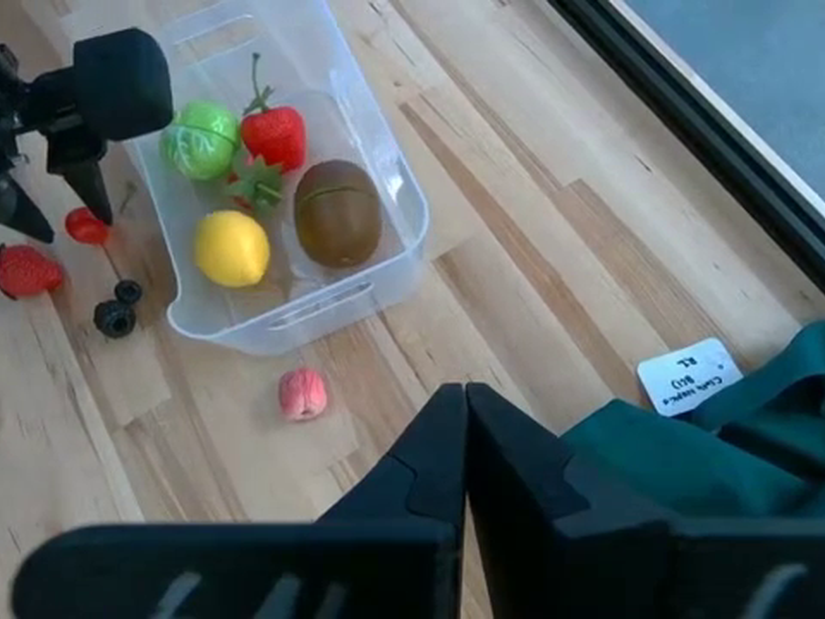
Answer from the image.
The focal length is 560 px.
Query: If a gradient fades the image to black at its bottom edge, which of the tupperware or the green ball would be dimmed more?
[1] the tupperware
[2] the green ball
Result: 1
Query: Which side of the tupperware, left or right in the camera view, faces away from the green ball?
[1] left
[2] right
Result: 2
Query: If you scatter-plot the objects' pixel coordinates on matplotlib's default y-up axes without inverting them, which of the green ball or the tupperware is plotted lower?
[1] the green ball
[2] the tupperware
Result: 1
Query: Which way, right or left in the camera view, would the green ball need to slide to close the horizontal gap with the tupperware?
[1] left
[2] right
Result: 2
